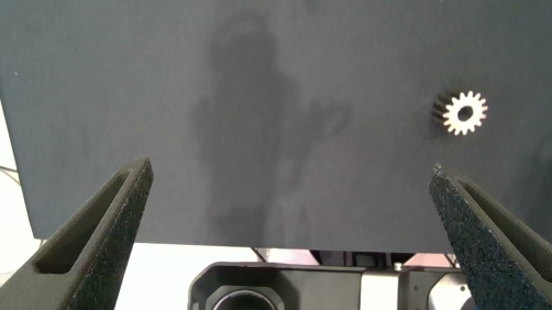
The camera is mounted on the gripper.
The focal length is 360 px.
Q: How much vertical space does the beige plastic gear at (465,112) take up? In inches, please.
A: 1.0in
